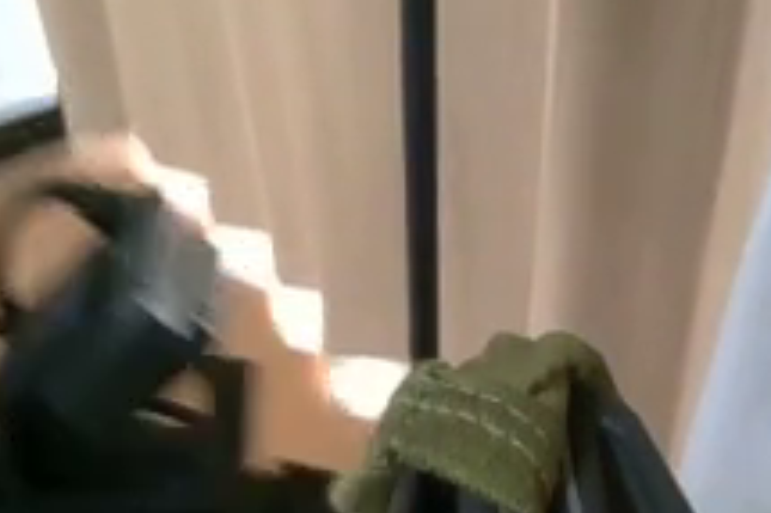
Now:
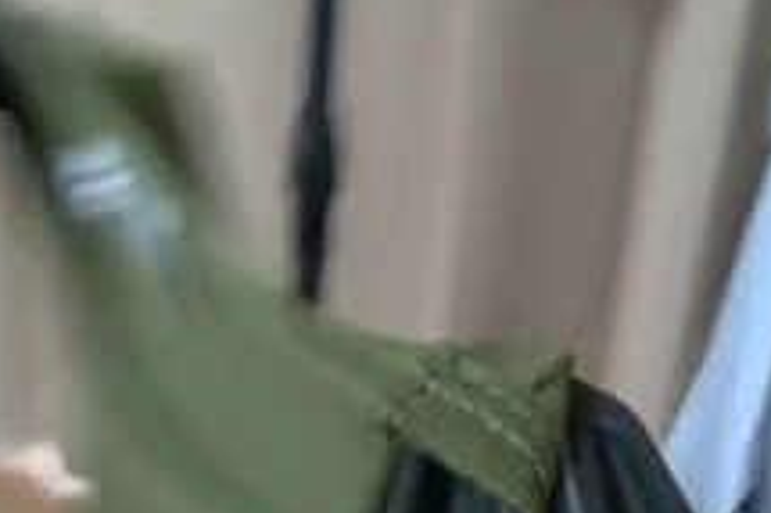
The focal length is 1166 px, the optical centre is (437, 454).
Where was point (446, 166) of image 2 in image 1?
out of view
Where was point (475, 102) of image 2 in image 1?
out of view
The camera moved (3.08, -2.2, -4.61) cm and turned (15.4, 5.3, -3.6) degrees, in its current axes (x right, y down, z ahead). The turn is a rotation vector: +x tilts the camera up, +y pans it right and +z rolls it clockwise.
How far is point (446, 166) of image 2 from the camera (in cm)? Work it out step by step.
In image 1: out of view, so can't triangulate
Estimated depth ≈ 78.6 cm
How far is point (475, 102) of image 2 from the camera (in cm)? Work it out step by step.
In image 1: out of view, so can't triangulate
Estimated depth ≈ 76.1 cm
